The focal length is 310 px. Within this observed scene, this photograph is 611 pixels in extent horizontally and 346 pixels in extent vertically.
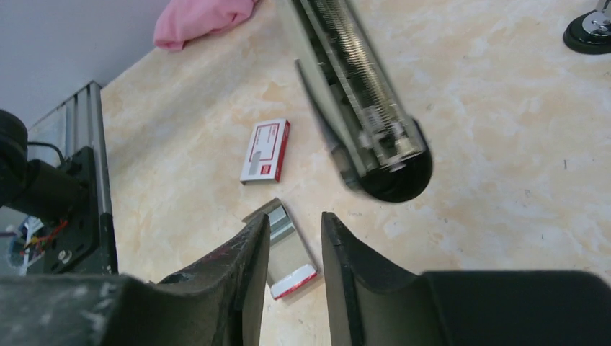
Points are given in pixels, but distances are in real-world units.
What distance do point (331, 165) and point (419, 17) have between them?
0.195 m

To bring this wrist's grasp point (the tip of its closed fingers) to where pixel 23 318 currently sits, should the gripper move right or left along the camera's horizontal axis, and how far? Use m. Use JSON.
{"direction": "left", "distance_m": 0.024}

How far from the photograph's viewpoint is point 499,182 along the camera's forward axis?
8.52 inches

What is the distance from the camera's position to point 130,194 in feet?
1.234

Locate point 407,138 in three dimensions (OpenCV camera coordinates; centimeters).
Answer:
(3.2, -1.1, 9.7)

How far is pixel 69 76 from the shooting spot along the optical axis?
0.581m

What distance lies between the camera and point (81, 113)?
21.53 inches

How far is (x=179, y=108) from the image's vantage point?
16.97 inches

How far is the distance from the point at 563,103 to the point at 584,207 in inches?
3.28

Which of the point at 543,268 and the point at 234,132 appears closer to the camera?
the point at 543,268

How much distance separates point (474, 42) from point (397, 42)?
7.4 cm

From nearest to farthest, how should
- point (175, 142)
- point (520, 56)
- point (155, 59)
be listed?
1. point (520, 56)
2. point (175, 142)
3. point (155, 59)

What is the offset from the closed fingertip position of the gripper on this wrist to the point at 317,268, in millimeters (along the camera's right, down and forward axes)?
(13, 51, 88)

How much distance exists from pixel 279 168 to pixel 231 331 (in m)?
0.238

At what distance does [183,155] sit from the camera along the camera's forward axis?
374 mm

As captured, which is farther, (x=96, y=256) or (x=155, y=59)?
(x=155, y=59)

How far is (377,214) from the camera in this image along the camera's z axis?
0.789 ft

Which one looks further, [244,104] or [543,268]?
[244,104]

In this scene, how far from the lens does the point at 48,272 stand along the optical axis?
13.53 inches

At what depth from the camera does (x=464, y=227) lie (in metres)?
0.211

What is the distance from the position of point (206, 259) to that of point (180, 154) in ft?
1.036

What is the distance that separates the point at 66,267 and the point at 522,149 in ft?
1.486

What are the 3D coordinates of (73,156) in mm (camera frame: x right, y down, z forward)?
(-349, -29, 464)

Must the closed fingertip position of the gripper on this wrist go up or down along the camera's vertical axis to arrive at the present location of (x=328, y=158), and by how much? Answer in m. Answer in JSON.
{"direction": "up", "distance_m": 0.036}

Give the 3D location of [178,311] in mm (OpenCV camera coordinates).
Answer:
(-18, 19, 43)

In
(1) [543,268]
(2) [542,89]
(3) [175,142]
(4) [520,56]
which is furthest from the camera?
(3) [175,142]

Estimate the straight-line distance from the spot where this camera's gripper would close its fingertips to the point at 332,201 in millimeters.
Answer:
116
